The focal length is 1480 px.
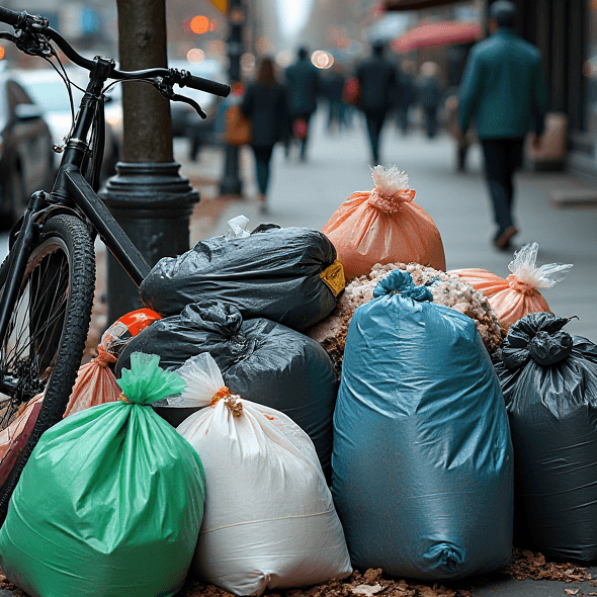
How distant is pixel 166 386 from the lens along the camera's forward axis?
13.0 feet

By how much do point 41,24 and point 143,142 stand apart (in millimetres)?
2120

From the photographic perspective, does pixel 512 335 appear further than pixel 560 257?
No

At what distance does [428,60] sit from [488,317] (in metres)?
59.3

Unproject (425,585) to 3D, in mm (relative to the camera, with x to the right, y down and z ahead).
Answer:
(350, 791, 4124)

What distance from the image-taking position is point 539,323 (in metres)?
4.48

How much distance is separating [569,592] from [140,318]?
1.72m

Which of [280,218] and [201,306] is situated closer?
[201,306]

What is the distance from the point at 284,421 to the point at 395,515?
408mm

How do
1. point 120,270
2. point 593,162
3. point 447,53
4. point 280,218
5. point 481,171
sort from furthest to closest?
point 447,53
point 481,171
point 593,162
point 280,218
point 120,270

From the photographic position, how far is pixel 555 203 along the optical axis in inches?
648

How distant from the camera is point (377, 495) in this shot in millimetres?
4122

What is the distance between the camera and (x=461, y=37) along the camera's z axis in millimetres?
31513

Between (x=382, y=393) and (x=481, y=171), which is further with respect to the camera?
(x=481, y=171)

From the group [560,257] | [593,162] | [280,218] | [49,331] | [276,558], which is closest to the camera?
[276,558]

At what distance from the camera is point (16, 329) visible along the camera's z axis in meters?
4.74

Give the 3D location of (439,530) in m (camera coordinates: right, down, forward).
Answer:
(0.38, 0.62, 4.02)

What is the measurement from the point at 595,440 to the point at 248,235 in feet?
4.09

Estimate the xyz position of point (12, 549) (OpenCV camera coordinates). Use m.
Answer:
(-0.76, 0.67, 3.95)

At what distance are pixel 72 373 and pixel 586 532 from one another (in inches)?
60.5

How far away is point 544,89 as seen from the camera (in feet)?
40.9

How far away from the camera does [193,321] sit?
14.6ft

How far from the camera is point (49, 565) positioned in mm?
3842
